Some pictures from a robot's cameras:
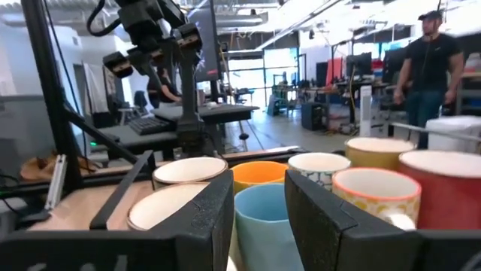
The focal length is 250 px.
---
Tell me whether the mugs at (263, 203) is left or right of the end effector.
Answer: Right.
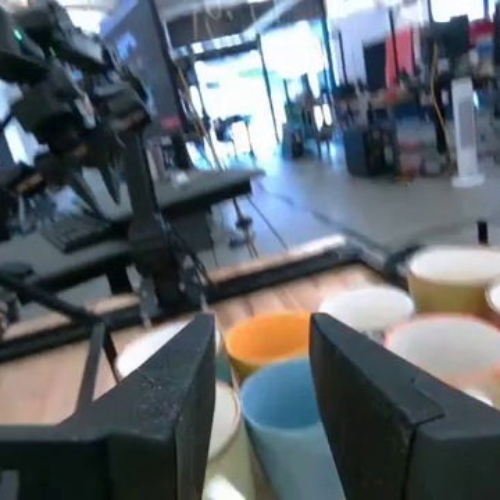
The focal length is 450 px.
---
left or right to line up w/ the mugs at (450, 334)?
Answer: Right.
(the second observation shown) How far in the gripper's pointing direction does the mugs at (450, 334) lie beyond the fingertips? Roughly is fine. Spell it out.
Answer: Twenty centimetres.
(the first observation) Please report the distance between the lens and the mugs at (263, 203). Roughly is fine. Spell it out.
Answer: Thirty centimetres.
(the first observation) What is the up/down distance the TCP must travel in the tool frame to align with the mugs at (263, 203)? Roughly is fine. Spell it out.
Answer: Thirteen centimetres down.
